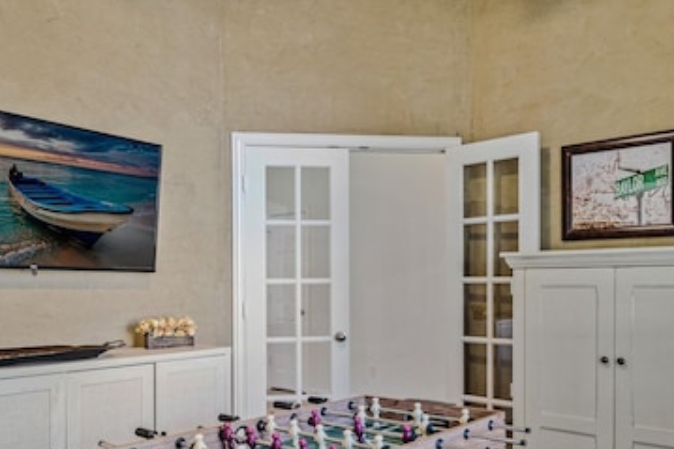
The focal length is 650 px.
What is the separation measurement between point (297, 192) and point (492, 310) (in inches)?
53.4

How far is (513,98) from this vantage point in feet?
12.7

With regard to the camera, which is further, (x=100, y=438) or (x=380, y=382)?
(x=380, y=382)

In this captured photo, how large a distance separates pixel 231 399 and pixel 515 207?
195 cm

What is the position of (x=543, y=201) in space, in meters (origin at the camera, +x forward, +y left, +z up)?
(3.67, -1.20, 0.13)

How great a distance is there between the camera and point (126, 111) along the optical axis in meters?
3.52

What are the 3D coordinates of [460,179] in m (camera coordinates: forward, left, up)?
(3.92, -0.76, 0.27)

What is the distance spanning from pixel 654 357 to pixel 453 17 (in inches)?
96.2

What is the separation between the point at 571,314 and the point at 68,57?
269cm

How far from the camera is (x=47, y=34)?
3217 mm

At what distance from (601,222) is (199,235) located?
2.24 metres

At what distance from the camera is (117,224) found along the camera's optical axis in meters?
3.35

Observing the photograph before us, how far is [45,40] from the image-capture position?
10.5ft

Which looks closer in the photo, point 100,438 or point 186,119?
point 100,438

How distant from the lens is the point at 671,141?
10.5ft

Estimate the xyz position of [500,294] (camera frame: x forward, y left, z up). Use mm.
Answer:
(3709, -963, -410)

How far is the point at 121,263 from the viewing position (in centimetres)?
336

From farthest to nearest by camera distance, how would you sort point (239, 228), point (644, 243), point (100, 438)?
1. point (239, 228)
2. point (644, 243)
3. point (100, 438)

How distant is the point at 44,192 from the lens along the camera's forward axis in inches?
121

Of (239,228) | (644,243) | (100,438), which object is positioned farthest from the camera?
(239,228)

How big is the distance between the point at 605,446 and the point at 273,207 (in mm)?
2242

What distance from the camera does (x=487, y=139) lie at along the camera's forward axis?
3.94 meters

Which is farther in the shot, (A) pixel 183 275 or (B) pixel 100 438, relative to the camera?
(A) pixel 183 275
